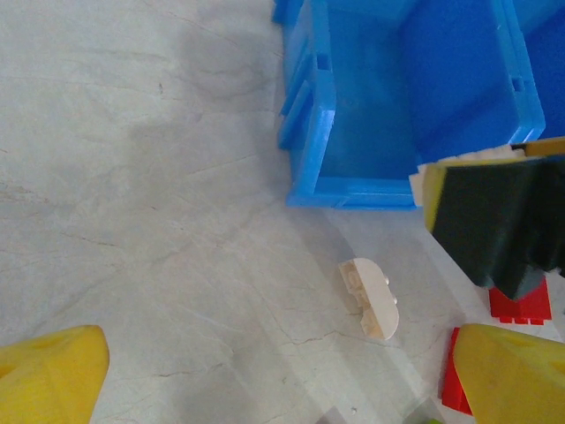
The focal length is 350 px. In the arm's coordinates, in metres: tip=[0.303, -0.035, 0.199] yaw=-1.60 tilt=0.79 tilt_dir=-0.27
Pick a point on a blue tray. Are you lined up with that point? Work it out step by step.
Blue tray: pixel (399, 84)
Spot straight below the gripper: (222, 331)
Error right in the image ~ 0.170 m
Error up in the image ~ 0.238 m
Image right, in the arm's axes = (cos(yaw), sin(yaw)) = (cos(-1.60), sin(-1.60)) = (-0.029, -1.000)
Image up, in the arm's axes = (-sin(yaw), cos(yaw)) = (1.000, -0.029)
Move = error right * image right + error up * image up = 0.170 * (-0.029, -1.000) + 0.238 * (1.000, -0.029) = (0.233, -0.177) m
Goal = tip + move = (0.303, -0.035) + (0.233, -0.177) = (0.536, -0.212) m
Distance to move = sqrt(0.233**2 + (-0.177)**2) = 0.293 m
Lined up (within 0.02 m)? 0.293 >= 0.02, so no
